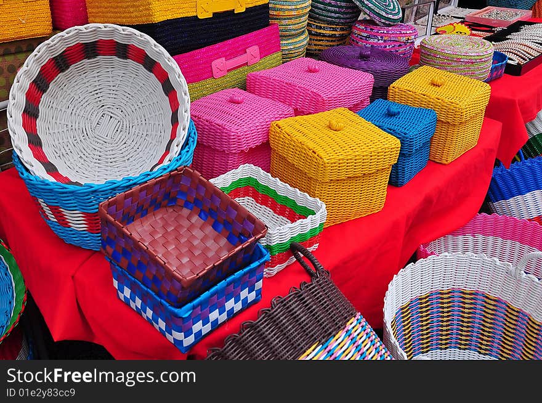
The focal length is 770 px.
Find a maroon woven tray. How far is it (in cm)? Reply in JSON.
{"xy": [178, 235], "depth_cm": 135.8}
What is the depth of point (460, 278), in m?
1.632
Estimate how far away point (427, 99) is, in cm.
174.7
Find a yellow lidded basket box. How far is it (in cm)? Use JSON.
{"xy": [334, 161], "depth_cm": 145.1}
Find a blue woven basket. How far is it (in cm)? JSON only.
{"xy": [87, 198], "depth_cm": 129.1}
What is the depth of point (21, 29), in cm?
159.8
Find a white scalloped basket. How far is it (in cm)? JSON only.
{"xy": [97, 106], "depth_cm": 149.7}
